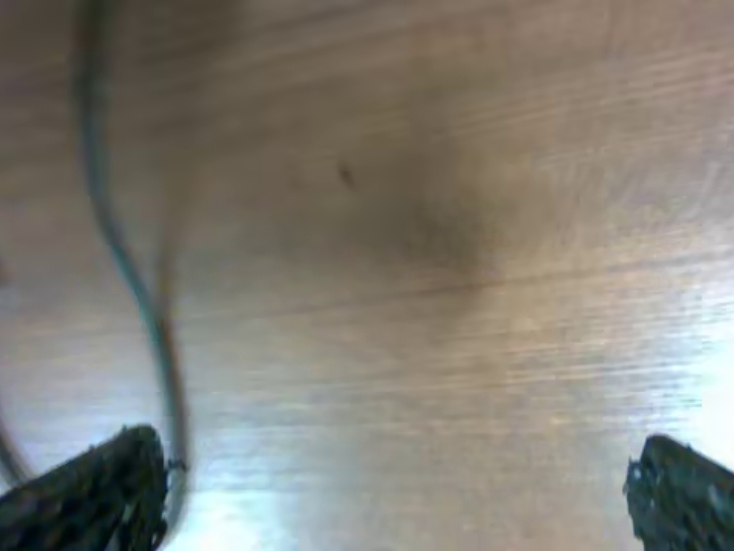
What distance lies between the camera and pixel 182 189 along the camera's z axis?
0.574 ft

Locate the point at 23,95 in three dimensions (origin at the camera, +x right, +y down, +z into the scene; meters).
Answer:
(-0.125, -0.066, 0.189)

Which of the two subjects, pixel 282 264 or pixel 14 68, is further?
pixel 14 68

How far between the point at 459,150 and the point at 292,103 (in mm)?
55

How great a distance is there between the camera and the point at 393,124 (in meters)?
0.15

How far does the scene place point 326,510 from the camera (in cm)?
18.0

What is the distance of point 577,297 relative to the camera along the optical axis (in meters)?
0.14

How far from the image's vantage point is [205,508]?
19.6cm

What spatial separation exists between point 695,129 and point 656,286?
0.04 meters

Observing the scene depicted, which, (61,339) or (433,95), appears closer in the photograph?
(433,95)

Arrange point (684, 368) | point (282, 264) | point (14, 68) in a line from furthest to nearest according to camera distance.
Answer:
point (14, 68) → point (282, 264) → point (684, 368)

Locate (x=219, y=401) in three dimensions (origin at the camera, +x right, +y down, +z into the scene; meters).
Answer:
(-0.053, 0.046, 0.186)

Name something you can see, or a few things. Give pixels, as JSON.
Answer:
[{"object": "cable", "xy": [133, 291]}]

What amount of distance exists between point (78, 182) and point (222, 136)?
2.46 inches

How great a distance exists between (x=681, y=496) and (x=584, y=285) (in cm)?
7.4

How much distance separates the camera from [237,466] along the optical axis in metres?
0.19

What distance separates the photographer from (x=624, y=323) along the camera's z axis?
140 millimetres

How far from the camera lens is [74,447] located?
0.21m
